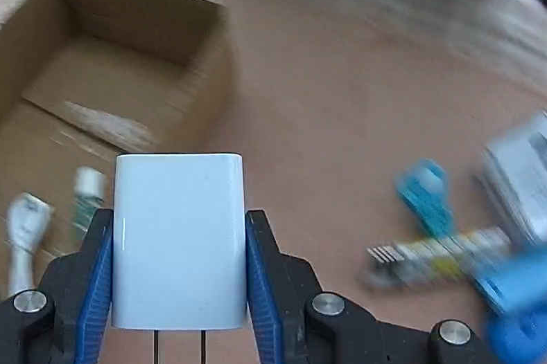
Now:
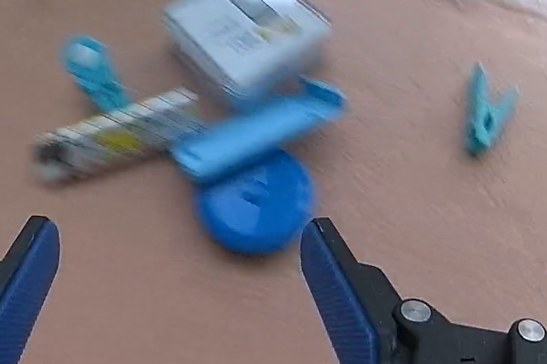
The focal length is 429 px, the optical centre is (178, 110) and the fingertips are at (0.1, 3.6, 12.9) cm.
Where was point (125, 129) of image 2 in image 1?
[453, 258]
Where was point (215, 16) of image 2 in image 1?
[525, 163]
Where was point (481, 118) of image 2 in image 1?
out of view
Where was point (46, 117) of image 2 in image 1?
[366, 220]
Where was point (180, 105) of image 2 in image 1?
[496, 245]
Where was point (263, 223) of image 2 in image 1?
[528, 351]
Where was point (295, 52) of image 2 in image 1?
out of view
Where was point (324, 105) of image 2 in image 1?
out of view
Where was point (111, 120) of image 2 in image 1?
[443, 247]
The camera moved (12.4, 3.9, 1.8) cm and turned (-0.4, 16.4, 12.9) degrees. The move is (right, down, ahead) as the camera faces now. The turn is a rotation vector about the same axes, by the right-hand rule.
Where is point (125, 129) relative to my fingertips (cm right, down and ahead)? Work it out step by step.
Match in image 1: (453, 258)
Lens distortion: too large to triangulate
Depth by eye ≈ 19.8 cm
Right of the camera = (x - centre x) × depth / focal length = (125 - 178) × 19.8 / 429 = -2.4 cm
Down from the camera = (y - centre y) × depth / focal length = (129 - 110) × 19.8 / 429 = 0.9 cm
Offset = (right, down, depth) - fingertips = (-2.4, 0.9, 19.8) - (0.1, 3.6, 12.9) = (-2.5, -2.7, 6.9) cm
Between the fingers? no
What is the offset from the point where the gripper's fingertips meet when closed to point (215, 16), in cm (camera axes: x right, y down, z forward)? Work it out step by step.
Match in image 1: (525, 163)
Lens distortion: too large to triangulate
Depth by eye ≈ 22.0 cm
Right of the camera ≈ 1.9 cm
Down from the camera ≈ -5.0 cm
Offset = (right, down, depth) - fingertips = (1.9, -5.0, 22.0) - (0.1, 3.6, 12.9) = (1.8, -8.6, 9.1) cm
Between the fingers? no
